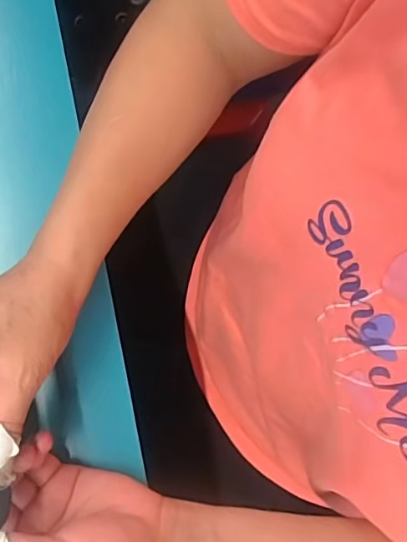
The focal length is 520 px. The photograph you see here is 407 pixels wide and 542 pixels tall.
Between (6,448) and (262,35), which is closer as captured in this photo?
(6,448)

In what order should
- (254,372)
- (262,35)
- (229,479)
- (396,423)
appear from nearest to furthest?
(396,423)
(262,35)
(254,372)
(229,479)

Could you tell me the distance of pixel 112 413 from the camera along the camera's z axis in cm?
35.4

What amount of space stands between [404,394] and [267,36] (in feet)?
0.65

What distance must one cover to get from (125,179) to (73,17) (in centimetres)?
50.0

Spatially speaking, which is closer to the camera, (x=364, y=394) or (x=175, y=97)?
(x=364, y=394)

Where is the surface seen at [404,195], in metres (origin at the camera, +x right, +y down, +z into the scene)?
(0.077, -0.031, 0.231)

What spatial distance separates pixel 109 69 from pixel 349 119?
14.3cm

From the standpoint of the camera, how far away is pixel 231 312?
0.44m

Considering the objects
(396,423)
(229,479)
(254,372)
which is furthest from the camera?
(229,479)

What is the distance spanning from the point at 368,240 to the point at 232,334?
223 mm

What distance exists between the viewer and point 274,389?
0.41m

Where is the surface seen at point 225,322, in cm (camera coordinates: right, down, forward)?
(1.3, 4.4, 46.1)

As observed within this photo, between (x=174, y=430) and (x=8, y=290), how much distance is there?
1.142 ft

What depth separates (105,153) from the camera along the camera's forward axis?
31.0cm

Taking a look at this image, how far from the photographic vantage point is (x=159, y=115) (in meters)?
0.33

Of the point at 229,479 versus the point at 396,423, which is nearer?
the point at 396,423

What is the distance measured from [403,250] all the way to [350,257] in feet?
0.09

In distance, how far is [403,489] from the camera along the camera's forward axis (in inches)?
10.20

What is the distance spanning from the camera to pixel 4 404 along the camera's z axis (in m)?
0.26

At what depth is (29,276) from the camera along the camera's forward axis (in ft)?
0.91

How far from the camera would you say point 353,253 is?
257 mm

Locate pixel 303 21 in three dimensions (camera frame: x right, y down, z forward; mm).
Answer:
(49, -131, 286)
